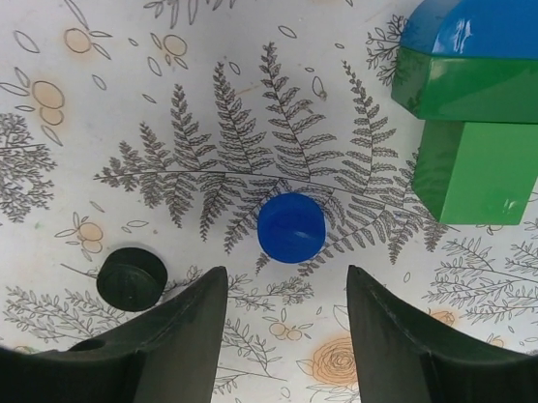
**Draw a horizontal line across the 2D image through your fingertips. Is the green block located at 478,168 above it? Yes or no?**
Yes.

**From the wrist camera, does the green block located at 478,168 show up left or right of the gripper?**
Right for the green block located at 478,168.

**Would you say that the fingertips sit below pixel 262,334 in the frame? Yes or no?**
No.

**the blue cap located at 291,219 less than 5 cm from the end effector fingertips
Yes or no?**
Yes

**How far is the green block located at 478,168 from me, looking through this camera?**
That's 13 cm.

